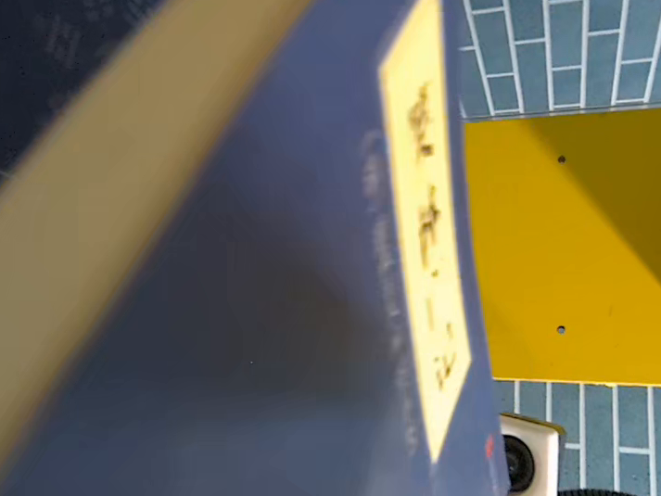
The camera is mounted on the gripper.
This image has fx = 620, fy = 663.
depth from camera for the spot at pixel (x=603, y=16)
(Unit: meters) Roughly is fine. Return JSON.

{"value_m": 0.67}

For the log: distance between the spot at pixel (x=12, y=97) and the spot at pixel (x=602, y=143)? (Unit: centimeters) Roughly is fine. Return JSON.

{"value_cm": 43}

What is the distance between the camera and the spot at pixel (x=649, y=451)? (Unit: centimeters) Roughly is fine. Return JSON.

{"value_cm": 72}

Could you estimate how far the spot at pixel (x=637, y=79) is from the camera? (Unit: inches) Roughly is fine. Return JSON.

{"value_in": 30}

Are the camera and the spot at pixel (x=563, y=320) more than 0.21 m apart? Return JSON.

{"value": true}

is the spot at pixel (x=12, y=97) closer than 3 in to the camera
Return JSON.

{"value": false}

